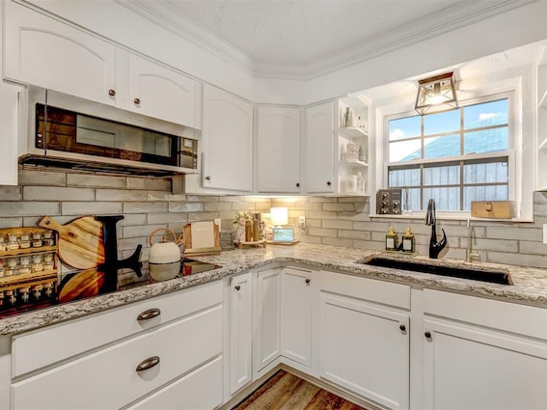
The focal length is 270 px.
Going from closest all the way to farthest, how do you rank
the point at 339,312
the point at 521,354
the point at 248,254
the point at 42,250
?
1. the point at 521,354
2. the point at 42,250
3. the point at 339,312
4. the point at 248,254

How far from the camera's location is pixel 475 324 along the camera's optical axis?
1319 millimetres

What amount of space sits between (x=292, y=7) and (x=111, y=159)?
1391 millimetres

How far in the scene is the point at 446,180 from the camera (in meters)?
2.11

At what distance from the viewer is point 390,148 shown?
2.42 metres

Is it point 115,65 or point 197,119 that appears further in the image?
point 197,119

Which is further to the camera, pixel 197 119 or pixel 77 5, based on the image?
pixel 197 119

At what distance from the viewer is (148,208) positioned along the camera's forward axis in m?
1.96

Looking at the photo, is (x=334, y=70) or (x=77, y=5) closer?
(x=77, y=5)

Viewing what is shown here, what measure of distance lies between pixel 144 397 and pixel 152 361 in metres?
0.17

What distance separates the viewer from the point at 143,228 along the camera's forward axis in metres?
1.94

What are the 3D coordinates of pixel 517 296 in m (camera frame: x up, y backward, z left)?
(-0.42, -1.19, -1.12)

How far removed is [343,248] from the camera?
7.96 ft

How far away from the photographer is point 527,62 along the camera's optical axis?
5.44 ft

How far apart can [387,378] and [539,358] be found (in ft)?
2.52

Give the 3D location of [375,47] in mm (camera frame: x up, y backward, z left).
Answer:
(1166, -1968, -763)

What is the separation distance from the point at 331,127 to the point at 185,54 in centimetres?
120

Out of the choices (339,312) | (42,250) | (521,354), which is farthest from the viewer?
(339,312)

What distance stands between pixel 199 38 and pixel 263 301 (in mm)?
1920

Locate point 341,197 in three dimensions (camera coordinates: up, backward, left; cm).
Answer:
(7, -254, -65)

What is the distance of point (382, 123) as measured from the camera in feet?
7.96

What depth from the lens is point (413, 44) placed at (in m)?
1.82

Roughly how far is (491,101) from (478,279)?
51.0 inches
